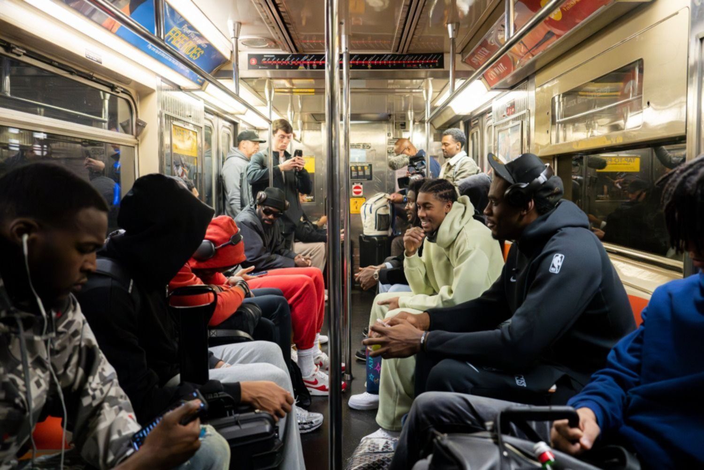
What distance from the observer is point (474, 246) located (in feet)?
8.84

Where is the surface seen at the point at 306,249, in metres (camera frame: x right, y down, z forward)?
(-0.53, 0.17, 6.11)

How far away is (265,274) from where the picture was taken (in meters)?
4.19

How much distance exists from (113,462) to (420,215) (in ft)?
7.62

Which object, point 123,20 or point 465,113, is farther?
point 465,113

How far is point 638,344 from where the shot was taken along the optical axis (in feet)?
4.56

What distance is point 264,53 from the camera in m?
6.16

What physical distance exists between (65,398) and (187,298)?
3.60 ft

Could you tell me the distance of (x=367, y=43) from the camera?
6004 millimetres

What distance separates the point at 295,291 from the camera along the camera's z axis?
3734 millimetres

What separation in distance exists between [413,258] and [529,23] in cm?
146

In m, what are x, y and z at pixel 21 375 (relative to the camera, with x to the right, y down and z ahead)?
(-0.66, 0.28, 1.03)

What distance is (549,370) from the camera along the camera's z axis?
5.71 ft

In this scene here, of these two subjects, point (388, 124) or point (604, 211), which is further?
point (388, 124)

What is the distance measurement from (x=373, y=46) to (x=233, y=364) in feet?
15.7

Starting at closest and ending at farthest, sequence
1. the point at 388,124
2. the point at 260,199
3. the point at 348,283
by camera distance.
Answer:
the point at 348,283
the point at 260,199
the point at 388,124

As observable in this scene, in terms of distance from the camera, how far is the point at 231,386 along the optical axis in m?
1.61

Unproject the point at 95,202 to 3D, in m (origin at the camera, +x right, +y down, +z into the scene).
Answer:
(-0.56, -0.07, 1.13)

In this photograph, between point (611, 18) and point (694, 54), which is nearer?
point (694, 54)

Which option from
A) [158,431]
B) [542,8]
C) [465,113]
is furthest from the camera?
[465,113]

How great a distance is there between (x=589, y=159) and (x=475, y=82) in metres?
1.64

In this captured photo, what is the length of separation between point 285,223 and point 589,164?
3077 millimetres

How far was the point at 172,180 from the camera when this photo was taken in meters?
1.73
